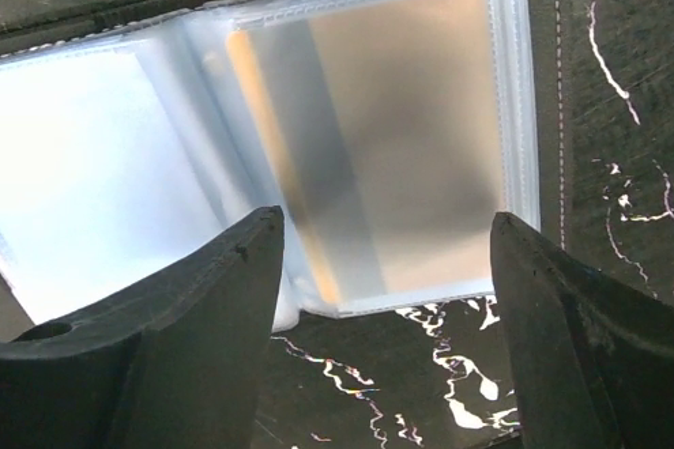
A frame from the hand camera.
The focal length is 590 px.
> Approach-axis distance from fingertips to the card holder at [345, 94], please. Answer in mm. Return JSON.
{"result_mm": 19}
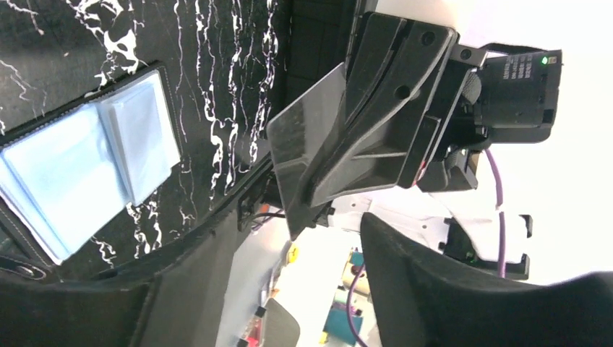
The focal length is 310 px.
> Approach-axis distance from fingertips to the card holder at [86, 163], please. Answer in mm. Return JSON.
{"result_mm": 68}
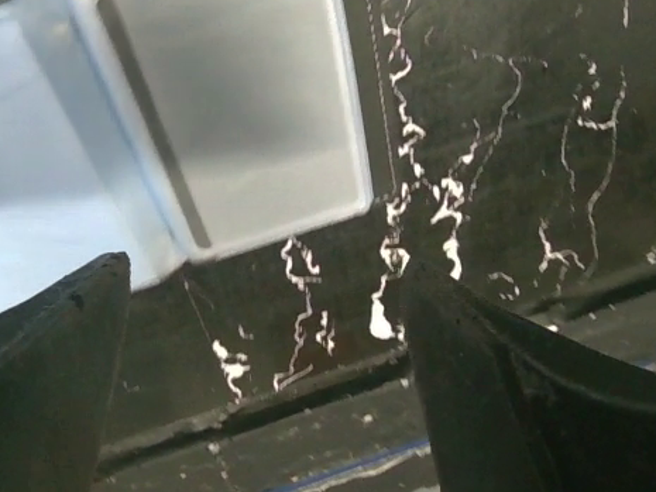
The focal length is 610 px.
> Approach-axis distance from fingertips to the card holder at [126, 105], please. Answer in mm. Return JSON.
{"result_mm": 38}
